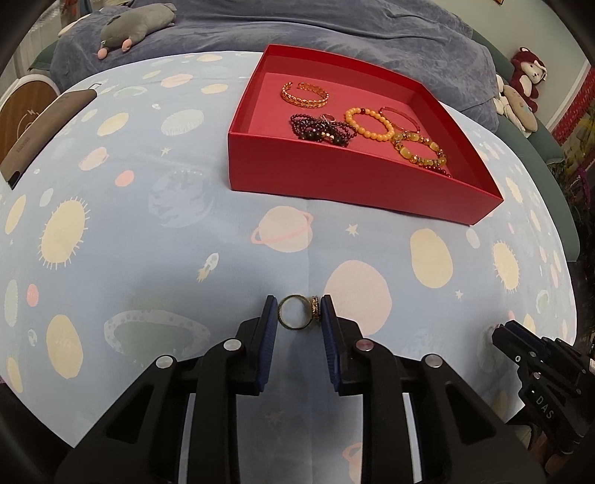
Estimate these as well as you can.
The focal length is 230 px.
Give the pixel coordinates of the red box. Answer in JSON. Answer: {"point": [334, 185]}
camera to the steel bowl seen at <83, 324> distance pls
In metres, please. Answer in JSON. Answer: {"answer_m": null}
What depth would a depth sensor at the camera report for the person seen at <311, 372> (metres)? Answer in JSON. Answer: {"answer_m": null}
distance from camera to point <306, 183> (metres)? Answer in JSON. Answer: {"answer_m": 0.150}
